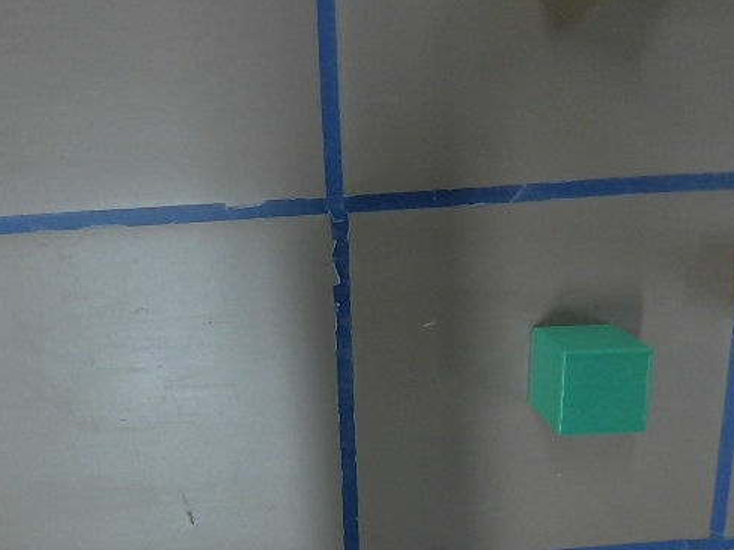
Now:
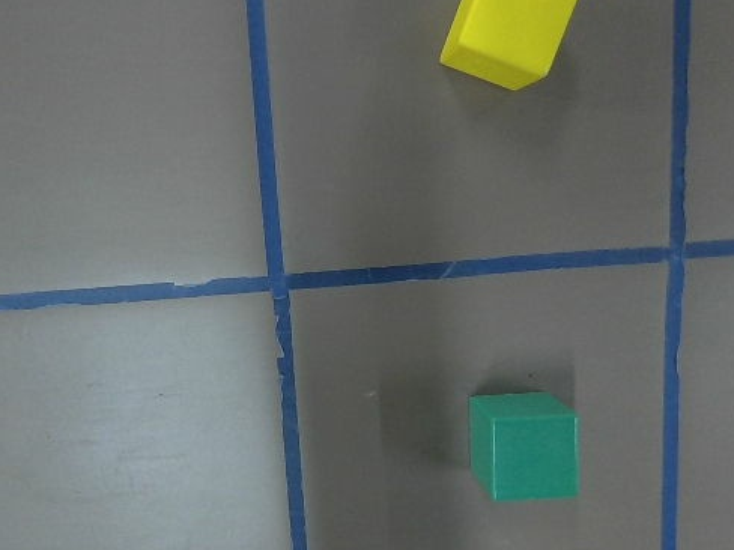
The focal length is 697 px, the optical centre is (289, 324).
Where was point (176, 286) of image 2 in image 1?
[228, 207]
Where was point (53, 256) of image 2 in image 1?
[96, 172]
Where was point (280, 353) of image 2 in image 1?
[336, 280]
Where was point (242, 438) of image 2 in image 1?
[294, 367]
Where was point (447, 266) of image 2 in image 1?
[517, 189]
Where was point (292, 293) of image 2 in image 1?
[351, 216]
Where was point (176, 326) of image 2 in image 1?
[227, 250]
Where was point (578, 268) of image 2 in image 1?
[656, 193]
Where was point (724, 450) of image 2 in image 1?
out of view
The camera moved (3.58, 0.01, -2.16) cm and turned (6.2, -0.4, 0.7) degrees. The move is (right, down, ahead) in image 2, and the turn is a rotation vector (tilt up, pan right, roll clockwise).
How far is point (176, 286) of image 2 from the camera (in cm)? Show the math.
In image 1: (228, 207)
Lens distortion: small
Without the rotation = (228, 207) rotated by (-6.2, 0.4, -0.7) degrees = (233, 284)
Shift in x = 233 - 176 = 57 px
Pixels from centre = 233 - 289 = -56 px
Depth = (focal length * move right - pixels from centre * move ahead) / shift = (697 * 3.58 - (-56) * (-2.16)) / 57 = (2495.26 - 120.96) / 57 = 2374.3 / 57 = 41.7 cm
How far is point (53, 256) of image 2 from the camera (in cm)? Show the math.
In image 1: (96, 172)
Lens distortion: small
Without the rotation = (96, 172) rotated by (-6.2, 0.4, -0.7) degrees = (103, 252)
Shift in x = 103 - 53 = 50 px
Pixels from centre = 103 - 289 = -186 px
Depth = (focal length * move right - pixels from centre * move ahead) / shift = (697 * 3.58 - (-186) * (-2.16)) / 50 = (2495.26 - 401.76) / 50 = 2093.5 / 50 = 41.9 cm
